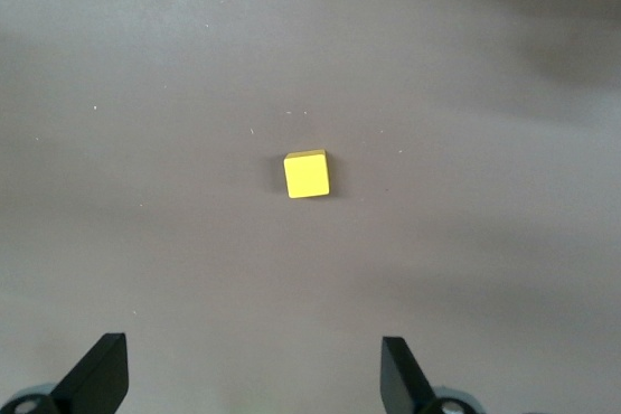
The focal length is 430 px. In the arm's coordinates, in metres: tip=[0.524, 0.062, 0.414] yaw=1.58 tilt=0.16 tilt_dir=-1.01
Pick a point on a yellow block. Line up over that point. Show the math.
Yellow block: pixel (304, 168)
Spot straight below the gripper: (316, 178)
Offset right in the image: about -0.013 m
Offset up in the image: about 0.013 m
Image right, in the arm's axes = (cos(yaw), sin(yaw)) = (cos(1.58), sin(1.58)) = (-0.009, 1.000)
Image up, in the arm's axes = (-sin(yaw), cos(yaw)) = (-1.000, -0.009)
Move = offset right * image right + offset up * image up = -0.013 * (-0.009, 1.000) + 0.013 * (-1.000, -0.009) = (-0.013, -0.013) m
Target = tip + move = (0.524, 0.062) + (-0.013, -0.013) = (0.511, 0.049) m
Length of the move = sqrt((-0.013)^2 + (-0.013)^2) = 0.018 m
Lined up before moving (within 0.02 m)? 0.018 < 0.02, so yes
